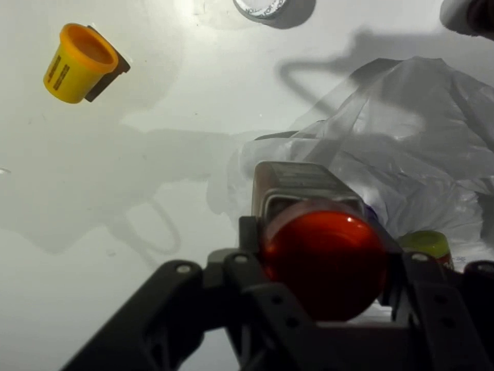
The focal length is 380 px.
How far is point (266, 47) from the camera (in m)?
0.339
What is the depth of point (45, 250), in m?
0.460
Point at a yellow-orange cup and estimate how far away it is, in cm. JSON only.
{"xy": [85, 60], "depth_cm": 31.4}
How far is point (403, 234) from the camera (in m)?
0.387
